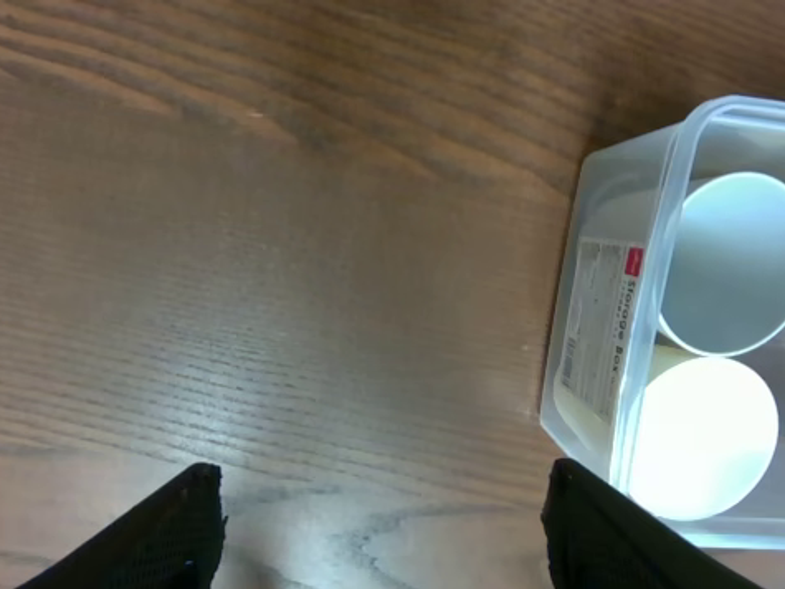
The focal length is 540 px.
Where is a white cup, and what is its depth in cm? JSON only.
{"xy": [708, 429], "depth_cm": 23.1}
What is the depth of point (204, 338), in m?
0.283
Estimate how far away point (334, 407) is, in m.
0.300
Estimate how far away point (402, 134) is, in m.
0.281
